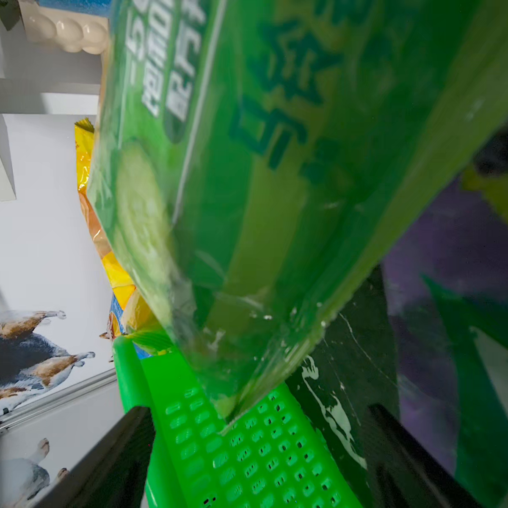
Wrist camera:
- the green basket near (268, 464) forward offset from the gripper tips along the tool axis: 3.3 centimetres.
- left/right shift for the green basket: Right by 0.5 centimetres.
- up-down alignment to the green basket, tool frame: Down by 8.2 centimetres.
